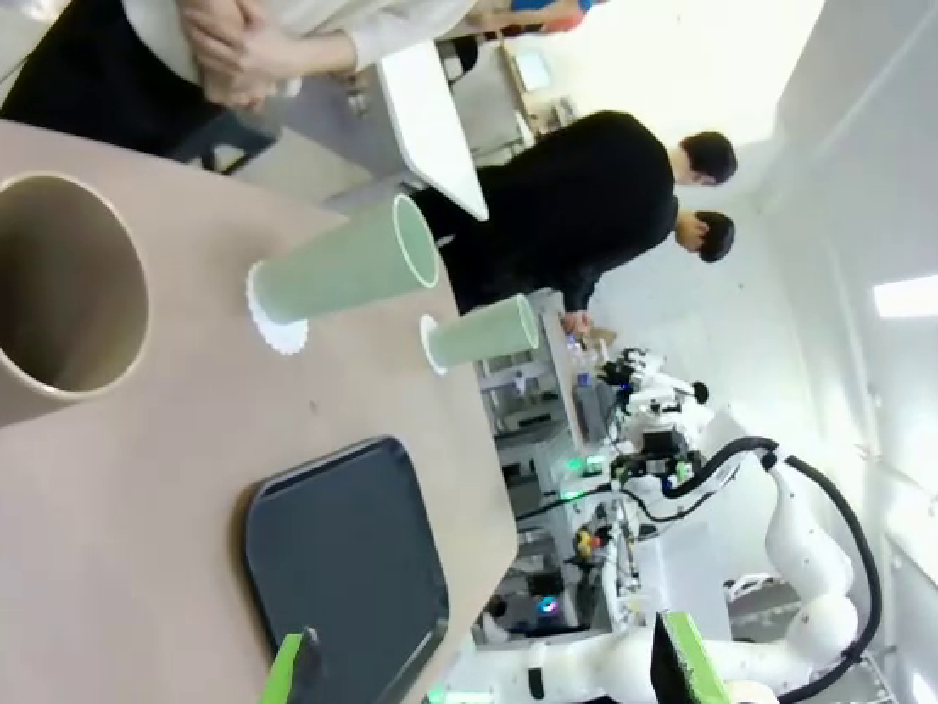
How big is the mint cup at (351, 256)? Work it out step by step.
Real size: about 17.7 cm
Endpoints: (253, 282), (431, 237)
Apparent size = sqrt((431 - 253)^2 + (282 - 237)^2) = 184 px
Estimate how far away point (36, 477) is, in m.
0.30
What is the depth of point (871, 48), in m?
2.16
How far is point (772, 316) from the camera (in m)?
4.35
